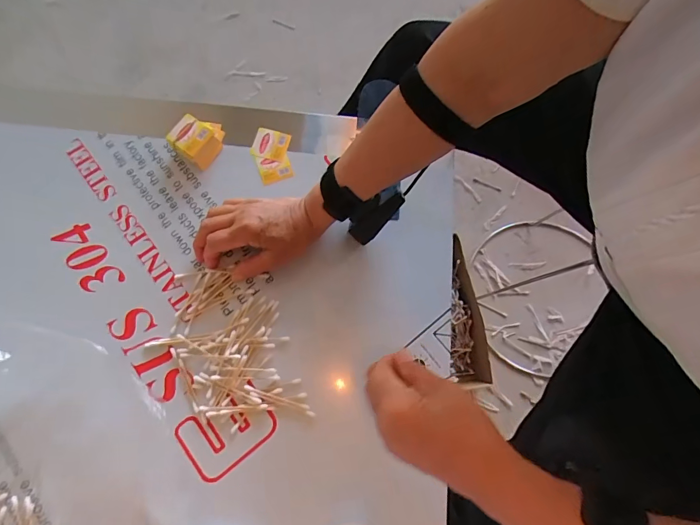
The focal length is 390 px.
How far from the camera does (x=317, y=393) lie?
0.422m

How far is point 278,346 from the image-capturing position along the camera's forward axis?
0.423 meters

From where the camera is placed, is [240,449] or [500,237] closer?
[240,449]

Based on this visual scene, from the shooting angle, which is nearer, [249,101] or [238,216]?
[238,216]

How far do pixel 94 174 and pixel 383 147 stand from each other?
0.362 m

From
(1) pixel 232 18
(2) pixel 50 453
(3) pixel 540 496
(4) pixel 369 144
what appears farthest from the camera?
(1) pixel 232 18

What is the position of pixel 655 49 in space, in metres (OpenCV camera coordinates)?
(0.160, -0.113, 0.217)

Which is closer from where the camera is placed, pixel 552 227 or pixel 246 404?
pixel 246 404

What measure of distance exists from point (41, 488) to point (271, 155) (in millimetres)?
423

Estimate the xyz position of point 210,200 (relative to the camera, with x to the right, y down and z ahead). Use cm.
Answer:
(-17.0, -7.5, 45.9)

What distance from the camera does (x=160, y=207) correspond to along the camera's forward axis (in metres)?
0.449

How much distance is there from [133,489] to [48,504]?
84 millimetres

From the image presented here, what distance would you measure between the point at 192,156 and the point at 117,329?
21.3 centimetres

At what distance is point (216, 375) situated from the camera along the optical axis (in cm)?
40.8

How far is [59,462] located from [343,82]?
3.120ft

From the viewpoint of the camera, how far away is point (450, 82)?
0.990ft

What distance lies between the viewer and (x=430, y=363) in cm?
43.8

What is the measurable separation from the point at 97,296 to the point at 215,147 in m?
0.218

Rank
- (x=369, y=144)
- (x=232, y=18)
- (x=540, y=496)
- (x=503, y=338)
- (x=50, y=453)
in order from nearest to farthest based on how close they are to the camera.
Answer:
1. (x=540, y=496)
2. (x=369, y=144)
3. (x=50, y=453)
4. (x=503, y=338)
5. (x=232, y=18)

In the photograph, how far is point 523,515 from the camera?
0.274 m

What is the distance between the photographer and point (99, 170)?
1.482 feet

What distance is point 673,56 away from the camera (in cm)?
20.7

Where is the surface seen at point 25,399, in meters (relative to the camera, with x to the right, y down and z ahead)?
(-0.339, 0.143, 0.390)
